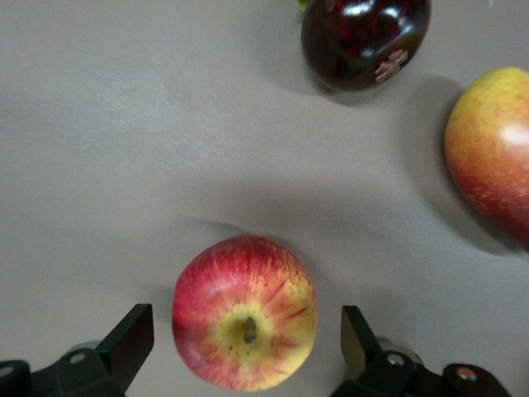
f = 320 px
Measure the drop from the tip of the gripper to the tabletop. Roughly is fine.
The tips are 4 cm up.
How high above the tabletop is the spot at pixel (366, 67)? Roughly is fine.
It's 4 cm up.
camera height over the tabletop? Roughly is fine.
The camera is at 20 cm.
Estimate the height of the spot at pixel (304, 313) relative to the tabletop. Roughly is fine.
Its height is 6 cm.
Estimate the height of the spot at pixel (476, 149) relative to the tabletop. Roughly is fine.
It's 4 cm up.
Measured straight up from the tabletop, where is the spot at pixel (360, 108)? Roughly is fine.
It's 0 cm up.
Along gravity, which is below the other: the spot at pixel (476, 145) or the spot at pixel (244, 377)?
The spot at pixel (476, 145) is lower.
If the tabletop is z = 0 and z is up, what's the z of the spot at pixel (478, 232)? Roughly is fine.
Its height is 0 cm.
